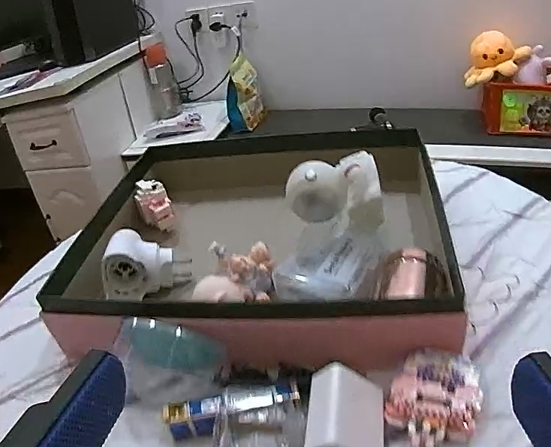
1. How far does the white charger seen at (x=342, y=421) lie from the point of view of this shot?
approx. 0.210 meters
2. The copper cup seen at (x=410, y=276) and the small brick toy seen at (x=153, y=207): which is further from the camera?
the small brick toy
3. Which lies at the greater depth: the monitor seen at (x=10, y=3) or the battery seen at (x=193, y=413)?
the monitor
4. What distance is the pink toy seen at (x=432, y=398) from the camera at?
approx. 0.221 meters
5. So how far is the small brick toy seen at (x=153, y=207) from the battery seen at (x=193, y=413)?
approx. 0.216 meters
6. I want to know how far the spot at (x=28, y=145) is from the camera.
approx. 1.261 meters
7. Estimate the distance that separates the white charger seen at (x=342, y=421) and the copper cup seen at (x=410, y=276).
approx. 0.103 meters
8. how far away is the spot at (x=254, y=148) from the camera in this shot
approx. 0.456 meters
